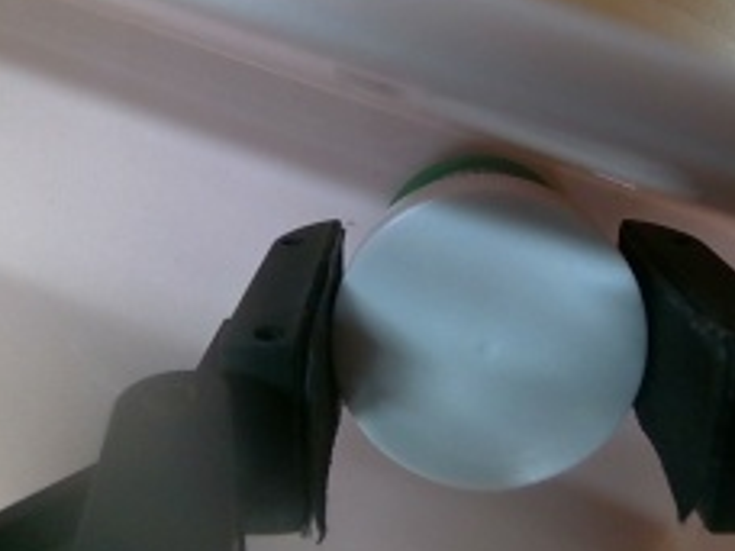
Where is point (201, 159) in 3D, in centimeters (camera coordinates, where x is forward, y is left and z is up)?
(15.2, 3.5, 2.5)

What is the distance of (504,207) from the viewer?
0.08 m

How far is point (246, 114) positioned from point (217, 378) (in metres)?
0.09

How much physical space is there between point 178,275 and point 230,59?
1.91 inches

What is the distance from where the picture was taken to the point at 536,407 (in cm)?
8.4

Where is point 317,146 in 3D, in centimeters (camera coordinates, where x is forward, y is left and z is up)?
(14.7, 1.0, 2.7)

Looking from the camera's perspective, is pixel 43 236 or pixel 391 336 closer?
pixel 391 336

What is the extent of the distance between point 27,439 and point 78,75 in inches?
3.41

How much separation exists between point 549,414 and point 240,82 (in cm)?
9.7

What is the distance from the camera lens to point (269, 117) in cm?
14.7

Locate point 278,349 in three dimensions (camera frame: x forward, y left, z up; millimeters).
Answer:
(74, 9, -8)

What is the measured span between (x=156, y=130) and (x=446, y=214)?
92mm

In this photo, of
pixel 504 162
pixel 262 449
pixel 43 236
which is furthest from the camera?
pixel 43 236

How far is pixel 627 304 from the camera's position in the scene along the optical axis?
0.264 feet

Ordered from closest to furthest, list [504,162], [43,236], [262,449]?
1. [262,449]
2. [504,162]
3. [43,236]

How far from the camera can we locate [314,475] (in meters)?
0.08

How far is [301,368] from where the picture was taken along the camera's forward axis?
7.5 cm

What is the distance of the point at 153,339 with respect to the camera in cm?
16.3

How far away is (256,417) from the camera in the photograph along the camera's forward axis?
0.08 meters

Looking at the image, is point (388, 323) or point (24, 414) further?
point (24, 414)

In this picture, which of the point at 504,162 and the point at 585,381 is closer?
the point at 585,381

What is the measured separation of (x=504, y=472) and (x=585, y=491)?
0.275 ft

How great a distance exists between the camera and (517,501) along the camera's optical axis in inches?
6.36
